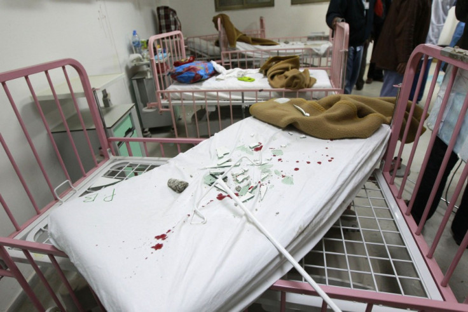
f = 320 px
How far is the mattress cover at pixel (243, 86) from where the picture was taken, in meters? ~2.116 m
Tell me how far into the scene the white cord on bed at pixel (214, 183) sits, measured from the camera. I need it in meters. ~1.064 m
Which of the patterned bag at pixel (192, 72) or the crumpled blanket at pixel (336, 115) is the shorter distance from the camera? the crumpled blanket
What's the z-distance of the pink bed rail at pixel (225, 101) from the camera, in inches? ~81.7 in
